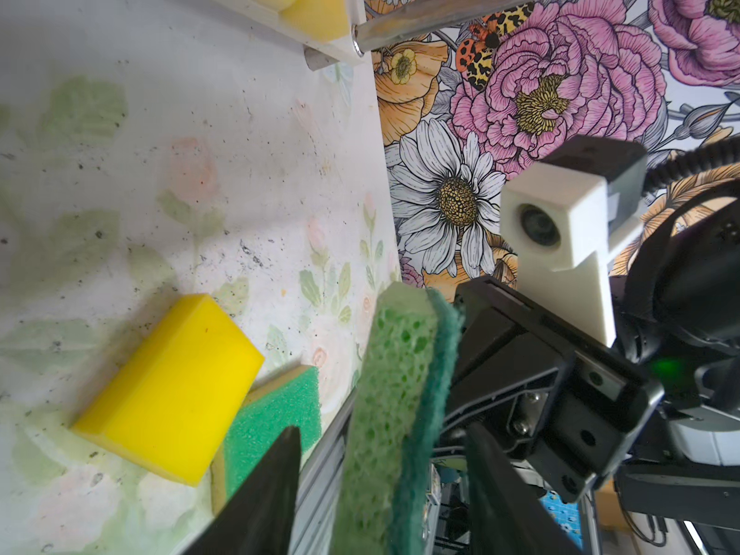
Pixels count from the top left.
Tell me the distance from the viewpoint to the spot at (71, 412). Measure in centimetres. 16.5 centimetres
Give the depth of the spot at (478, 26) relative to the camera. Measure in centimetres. 57.4 centimetres
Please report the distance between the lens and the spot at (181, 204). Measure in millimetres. 223 millimetres
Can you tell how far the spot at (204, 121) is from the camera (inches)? 9.5 inches
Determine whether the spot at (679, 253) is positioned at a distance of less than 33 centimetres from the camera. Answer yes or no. yes
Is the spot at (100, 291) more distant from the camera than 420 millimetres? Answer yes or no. no
